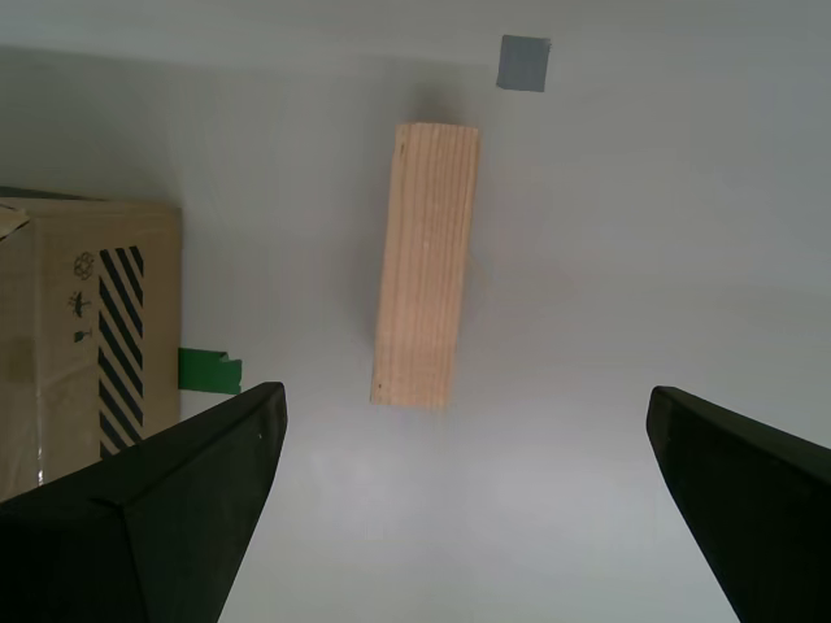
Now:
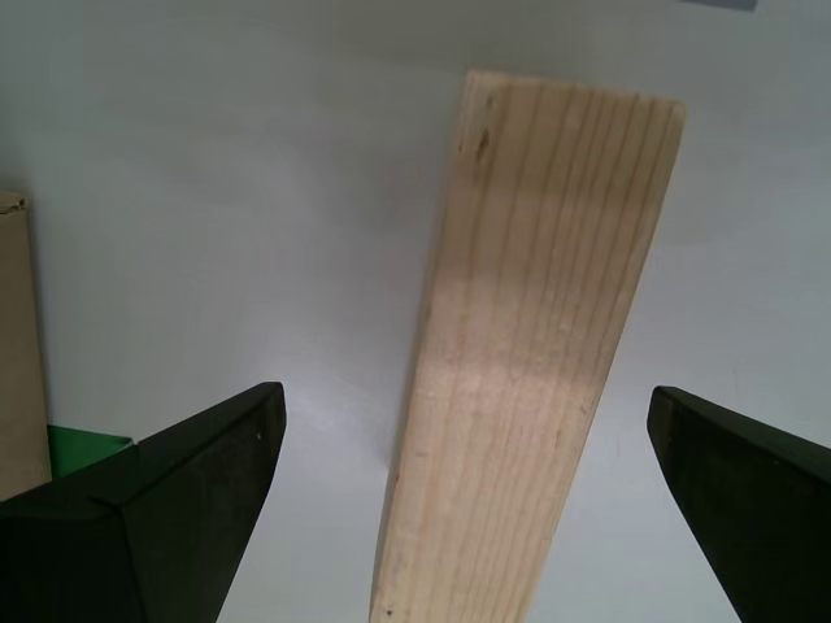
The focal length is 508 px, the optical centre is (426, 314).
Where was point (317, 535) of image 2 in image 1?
[341, 413]
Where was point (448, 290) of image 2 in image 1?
[394, 208]
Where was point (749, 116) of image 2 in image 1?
[552, 140]
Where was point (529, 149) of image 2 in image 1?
[420, 149]
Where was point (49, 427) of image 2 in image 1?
[179, 349]
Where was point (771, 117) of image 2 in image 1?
[563, 139]
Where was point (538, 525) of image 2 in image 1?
[447, 323]
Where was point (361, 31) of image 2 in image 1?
[355, 113]
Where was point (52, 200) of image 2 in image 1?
[195, 209]
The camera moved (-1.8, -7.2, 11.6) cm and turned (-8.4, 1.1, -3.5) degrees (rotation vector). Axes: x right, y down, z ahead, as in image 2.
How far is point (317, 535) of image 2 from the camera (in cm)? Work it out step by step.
In image 1: (341, 413)
Lens distortion: small
Without the rotation = (341, 413) rotated by (8.4, -1.1, 3.5) degrees = (329, 332)
Disparity in y = 332 - 535 = -203 px
Pixels from centre = 332 - 314 = 18 px
Depth = (focal length × move down - pixels from centre × move ahead) / disparity = (508 × (-7.2) - 18 × 11.6) / (-203) = (-3657.6 - 208.8) / (-203) = -3866.4 / (-203) = 19.0 cm
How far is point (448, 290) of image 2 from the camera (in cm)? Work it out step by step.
In image 1: (394, 208)
Lens distortion: small
Without the rotation = (394, 208) rotated by (8.4, -1.1, 3.5) degrees = (392, 125)
Disparity in y = 125 - 290 = -165 px
Pixels from centre = 125 - 314 = -189 px
Depth = (focal length × move down - pixels from centre × move ahead) / disparity = (508 × (-7.2) - (-189) × 11.6) / (-165) = (-3657.6 - (-2192.4)) / (-165) = -1465.2 / (-165) = 8.9 cm
